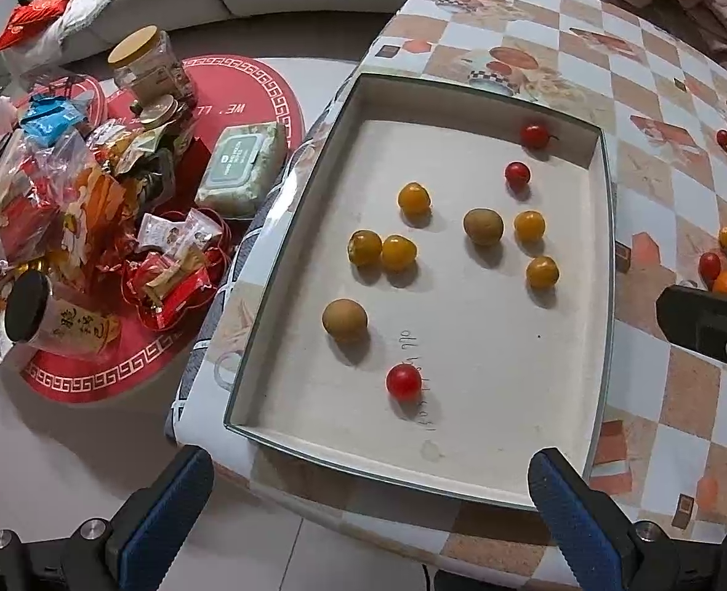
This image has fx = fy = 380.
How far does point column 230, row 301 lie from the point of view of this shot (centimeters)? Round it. about 27cm
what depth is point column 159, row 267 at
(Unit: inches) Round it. about 18in
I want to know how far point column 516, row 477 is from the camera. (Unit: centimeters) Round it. about 20cm
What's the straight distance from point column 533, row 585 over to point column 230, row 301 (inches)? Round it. about 11in
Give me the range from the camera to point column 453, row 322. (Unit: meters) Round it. about 0.24m
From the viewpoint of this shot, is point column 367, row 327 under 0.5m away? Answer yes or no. yes
